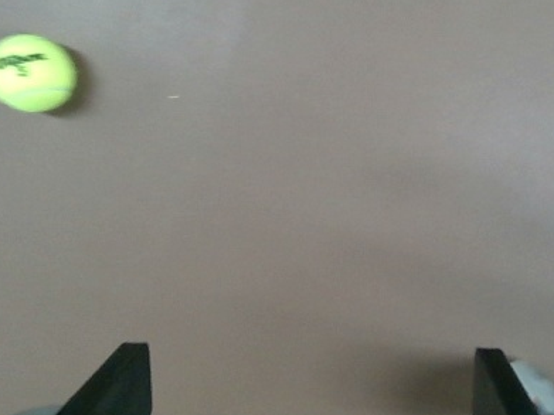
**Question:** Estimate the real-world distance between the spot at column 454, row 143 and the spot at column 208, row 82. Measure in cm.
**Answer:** 25.3 cm.

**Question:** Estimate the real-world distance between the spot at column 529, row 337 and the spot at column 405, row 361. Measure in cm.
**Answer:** 14.0 cm.

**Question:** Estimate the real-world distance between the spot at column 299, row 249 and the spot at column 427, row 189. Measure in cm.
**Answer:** 14.7 cm.

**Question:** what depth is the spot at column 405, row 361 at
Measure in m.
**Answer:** 0.599 m.

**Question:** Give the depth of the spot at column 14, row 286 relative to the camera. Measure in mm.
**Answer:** 599 mm.

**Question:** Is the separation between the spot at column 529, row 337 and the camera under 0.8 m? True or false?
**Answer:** True.

